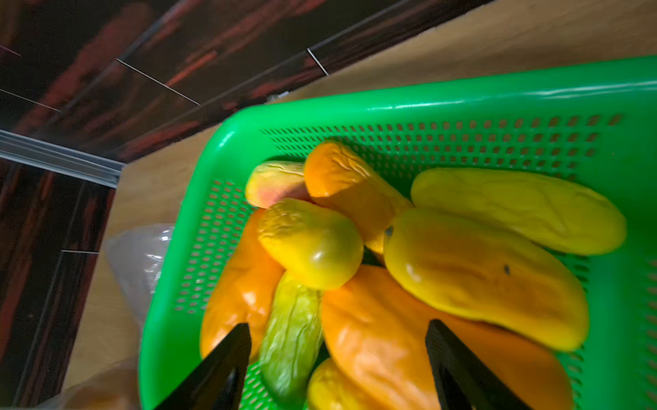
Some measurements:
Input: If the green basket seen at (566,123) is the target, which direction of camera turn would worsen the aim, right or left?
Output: Left.
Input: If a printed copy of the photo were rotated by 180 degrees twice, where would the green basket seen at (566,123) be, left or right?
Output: Right.
